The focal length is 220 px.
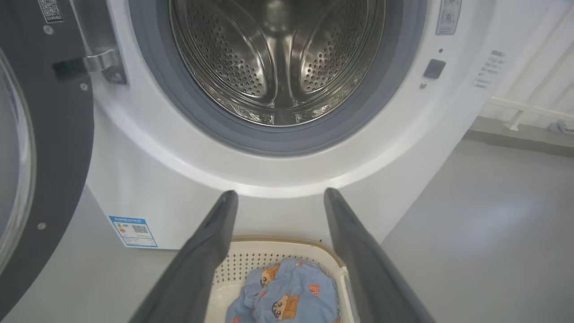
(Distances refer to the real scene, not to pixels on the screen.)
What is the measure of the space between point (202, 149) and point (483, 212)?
936mm

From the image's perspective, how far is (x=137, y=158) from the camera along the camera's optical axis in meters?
0.31

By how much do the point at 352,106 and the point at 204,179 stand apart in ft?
0.83

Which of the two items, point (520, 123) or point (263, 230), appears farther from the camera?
point (520, 123)

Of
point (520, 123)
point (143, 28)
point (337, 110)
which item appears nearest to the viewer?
point (143, 28)

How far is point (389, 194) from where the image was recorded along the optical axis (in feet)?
1.30

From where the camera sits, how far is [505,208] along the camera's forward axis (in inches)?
30.62

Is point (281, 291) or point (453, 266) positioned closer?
point (281, 291)

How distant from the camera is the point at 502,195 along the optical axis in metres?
0.84

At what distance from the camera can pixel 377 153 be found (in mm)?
353

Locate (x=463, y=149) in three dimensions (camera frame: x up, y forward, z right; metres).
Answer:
(0.035, 1.094, 0.903)

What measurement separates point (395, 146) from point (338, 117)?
102 millimetres

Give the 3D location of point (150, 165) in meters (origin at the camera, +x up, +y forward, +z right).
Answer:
(-0.014, 0.319, -0.198)

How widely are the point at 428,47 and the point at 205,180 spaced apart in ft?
1.17

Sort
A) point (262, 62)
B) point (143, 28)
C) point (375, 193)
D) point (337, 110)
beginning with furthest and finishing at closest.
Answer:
point (262, 62)
point (375, 193)
point (337, 110)
point (143, 28)

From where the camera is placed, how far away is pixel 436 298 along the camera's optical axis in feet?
1.62

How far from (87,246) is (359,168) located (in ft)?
1.97

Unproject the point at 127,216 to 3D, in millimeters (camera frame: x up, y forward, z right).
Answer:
(-112, 397, -291)

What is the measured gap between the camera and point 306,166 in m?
0.37

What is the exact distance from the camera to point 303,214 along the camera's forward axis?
0.42 meters

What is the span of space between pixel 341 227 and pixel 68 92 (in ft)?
0.86

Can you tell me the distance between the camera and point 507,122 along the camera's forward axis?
1191 millimetres

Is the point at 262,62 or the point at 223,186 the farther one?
the point at 262,62
